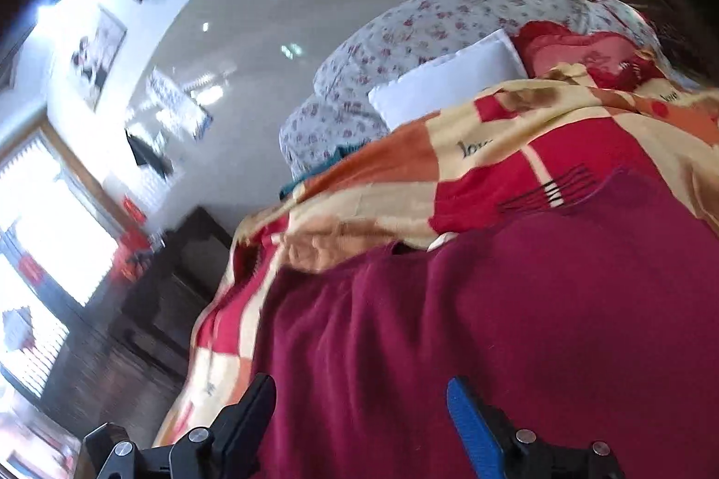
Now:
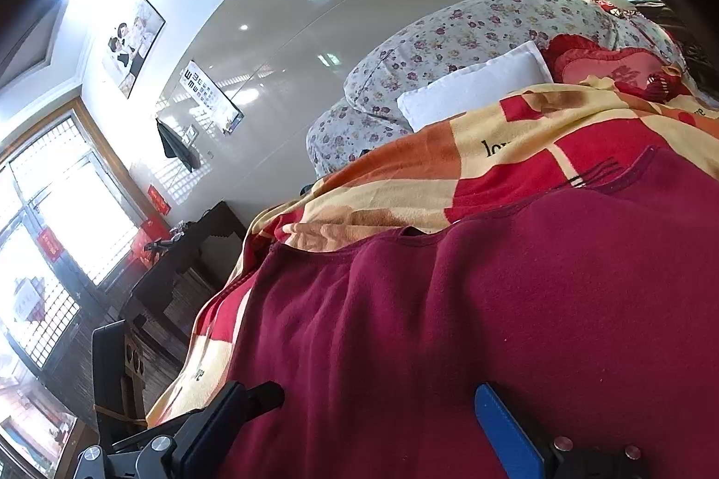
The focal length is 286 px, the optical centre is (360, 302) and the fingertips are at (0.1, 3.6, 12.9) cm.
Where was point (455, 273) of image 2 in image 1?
[446, 291]
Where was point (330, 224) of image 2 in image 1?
[320, 235]
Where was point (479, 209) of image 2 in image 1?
[461, 219]
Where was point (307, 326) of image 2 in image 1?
[319, 342]
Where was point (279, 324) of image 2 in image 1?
[290, 339]
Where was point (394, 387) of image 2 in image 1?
[405, 399]
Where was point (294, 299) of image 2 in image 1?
[302, 316]
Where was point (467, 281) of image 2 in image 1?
[458, 298]
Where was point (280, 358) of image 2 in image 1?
[294, 370]
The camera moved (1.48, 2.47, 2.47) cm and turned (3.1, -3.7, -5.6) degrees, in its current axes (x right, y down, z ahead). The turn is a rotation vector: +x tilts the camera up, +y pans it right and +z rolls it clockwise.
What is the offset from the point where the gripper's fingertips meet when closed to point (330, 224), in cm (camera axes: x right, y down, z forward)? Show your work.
Match in image 1: (320, 235)
Lens distortion: small
Without the rotation = (320, 235) rotated by (-3.1, 3.7, 5.6) degrees = (345, 249)
Disparity in y = 249 − 224 = 25 px
Pixels from centre = 249 − 302 = -53 px
Depth = (focal length × move down − pixels from centre × move ahead) / disparity = (286 × 2.47 − (-53) × 2.47) / 25 = (706.42 − (-130.91)) / 25 = 837.33 / 25 = 33.5 cm
Right of the camera ≈ -3.6 cm
Down from the camera ≈ -9.4 cm
Offset = (right, down, depth) − fingertips = (-3.6, -9.4, 33.5) − (0.1, 3.6, 12.9) = (-3.7, -13.0, 20.6) cm
If I closed now, would that point be between the fingertips? no
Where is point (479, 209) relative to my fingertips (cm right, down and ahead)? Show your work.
Match in image 1: (461, 219)
Lens distortion: too large to triangulate
Estimated depth ≈ 23.0 cm
Right of the camera ≈ 10.6 cm
Down from the camera ≈ -8.3 cm
Offset = (right, down, depth) − fingertips = (10.6, -8.3, 23.0) − (0.1, 3.6, 12.9) = (10.5, -11.9, 10.1) cm
If I closed now, would that point be between the fingertips? no
